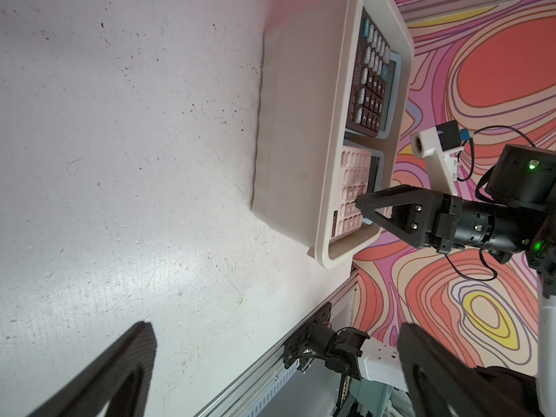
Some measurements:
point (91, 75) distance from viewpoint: 19 centimeters
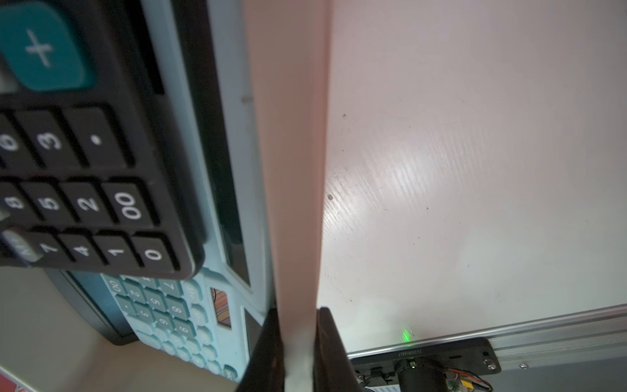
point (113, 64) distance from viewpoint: 6 centimeters
